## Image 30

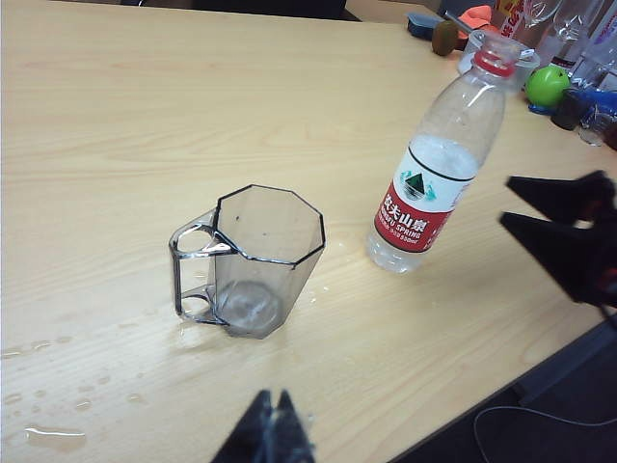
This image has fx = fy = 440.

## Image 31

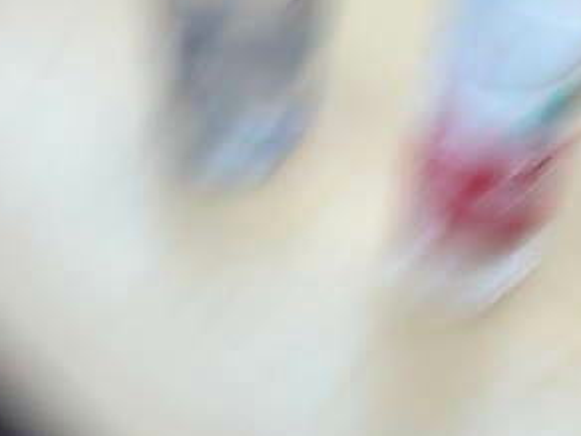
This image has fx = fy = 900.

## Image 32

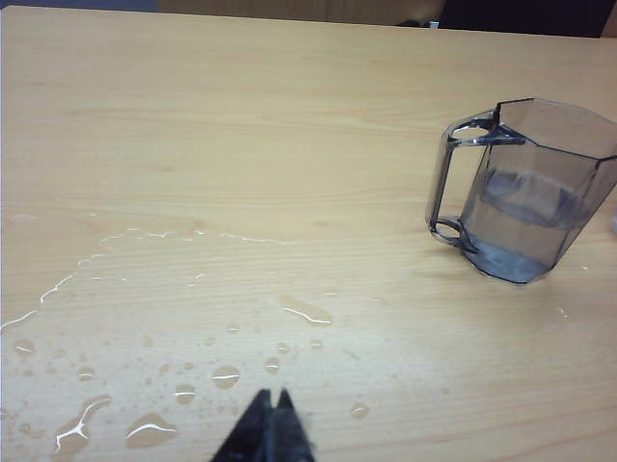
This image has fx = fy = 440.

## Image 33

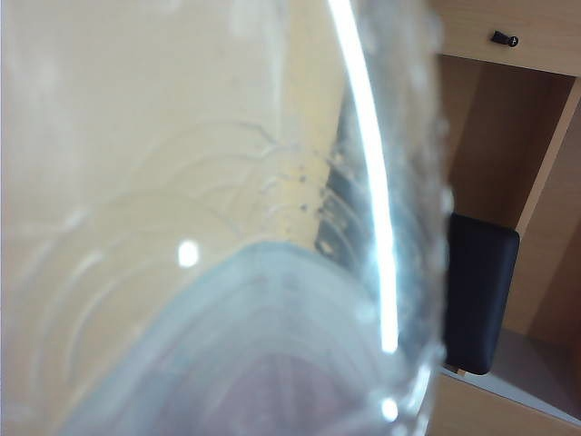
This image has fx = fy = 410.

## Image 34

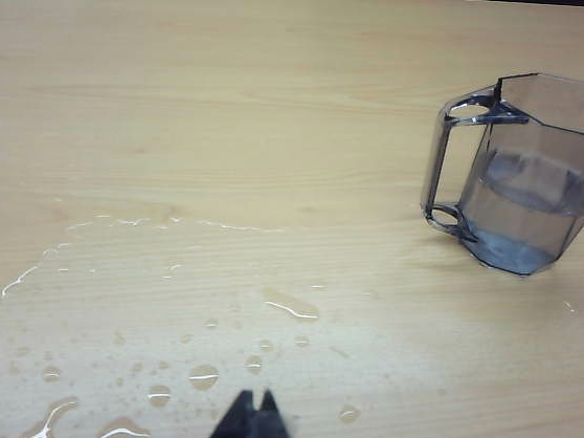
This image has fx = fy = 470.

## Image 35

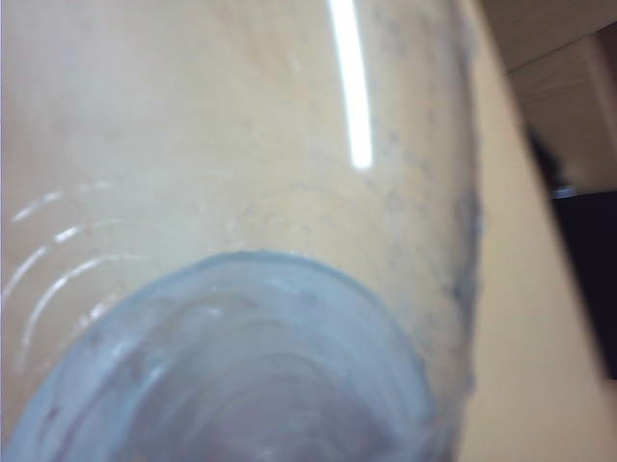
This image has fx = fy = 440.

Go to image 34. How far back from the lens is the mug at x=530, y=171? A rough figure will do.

25 cm

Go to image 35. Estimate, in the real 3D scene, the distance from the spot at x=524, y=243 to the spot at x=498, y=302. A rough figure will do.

13 cm

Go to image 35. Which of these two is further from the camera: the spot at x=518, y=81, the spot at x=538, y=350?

The spot at x=518, y=81

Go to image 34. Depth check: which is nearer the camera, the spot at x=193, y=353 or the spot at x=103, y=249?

The spot at x=193, y=353

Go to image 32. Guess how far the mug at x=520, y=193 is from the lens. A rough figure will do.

26 cm

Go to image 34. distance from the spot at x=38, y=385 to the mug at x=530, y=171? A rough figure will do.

27 cm

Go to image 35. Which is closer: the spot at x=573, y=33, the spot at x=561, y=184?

The spot at x=573, y=33

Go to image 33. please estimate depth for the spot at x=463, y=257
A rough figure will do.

113 cm

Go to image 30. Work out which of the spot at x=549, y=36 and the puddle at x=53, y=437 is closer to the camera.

The puddle at x=53, y=437

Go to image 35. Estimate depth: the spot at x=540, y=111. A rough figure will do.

118 cm

